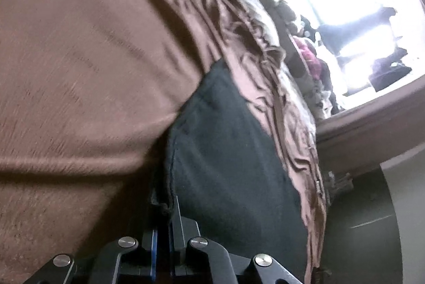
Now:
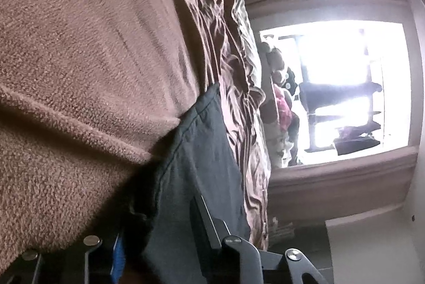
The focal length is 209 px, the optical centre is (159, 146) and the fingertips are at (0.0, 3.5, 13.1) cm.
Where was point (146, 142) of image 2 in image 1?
[138, 150]
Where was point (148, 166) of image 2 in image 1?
[142, 171]
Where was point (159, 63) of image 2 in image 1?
[141, 69]
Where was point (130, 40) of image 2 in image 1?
[101, 62]
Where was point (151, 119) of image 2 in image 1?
[140, 127]
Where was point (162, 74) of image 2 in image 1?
[147, 77]
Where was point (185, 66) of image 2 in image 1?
[174, 58]
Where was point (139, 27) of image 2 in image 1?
[108, 45]
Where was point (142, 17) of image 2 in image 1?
[109, 33]
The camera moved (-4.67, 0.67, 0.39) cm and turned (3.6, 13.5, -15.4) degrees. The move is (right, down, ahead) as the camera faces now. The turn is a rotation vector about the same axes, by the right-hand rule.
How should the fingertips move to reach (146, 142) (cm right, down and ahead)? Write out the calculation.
In image 1: (138, 150)
Lens distortion: small
Without the rotation = (138, 150) rotated by (-3.6, -13.5, 15.4) degrees = (84, 151)
Shift in x = 84 − 146 = -62 px
Pixels from centre = 84 − 159 = -75 px
Depth = (focal length × move right − pixels from centre × move ahead) ÷ shift = (209 × (-4.67) − (-75) × 0.39) ÷ (-62) = (-976.03 − (-29.25)) ÷ (-62) = -946.78 ÷ (-62) = 15.3 cm
Right of the camera = (x − centre x) × depth ÷ focal length = (146 − 159) × 15.3 ÷ 209 = -1.0 cm
Down from the camera = (y − centre y) × depth ÷ focal length = (142 − 146) × 15.3 ÷ 209 = -0.3 cm
From the fingertips = (right, down, depth) − fingertips = (-1.0, -0.3, 15.3) − (0.0, 3.5, 13.1) = (-1.0, -3.8, 2.2) cm
Is that point where the fingertips would close? no
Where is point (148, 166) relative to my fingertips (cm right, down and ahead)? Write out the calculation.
In image 1: (142, 171)
Lens distortion: small
Without the rotation = (142, 171) rotated by (-3.6, -13.5, 15.4) degrees = (82, 173)
Shift in x = 82 − 148 = -66 px
Pixels from centre = 82 − 159 = -77 px
Depth = (focal length × move right − pixels from centre × move ahead) ÷ shift = (209 × (-4.67) − (-77) × 0.39) ÷ (-66) = (-976.03 − (-30.03)) ÷ (-66) = -946 ÷ (-66) = 14.3 cm
Right of the camera = (x − centre x) × depth ÷ focal length = (148 − 159) × 14.3 ÷ 209 = -0.8 cm
Down from the camera = (y − centre y) × depth ÷ focal length = (166 − 146) × 14.3 ÷ 209 = 1.4 cm
From the fingertips = (right, down, depth) − fingertips = (-0.8, 1.4, 14.3) − (0.0, 3.5, 13.1) = (-0.8, -2.1, 1.2) cm
Is that point where the fingertips would close? no
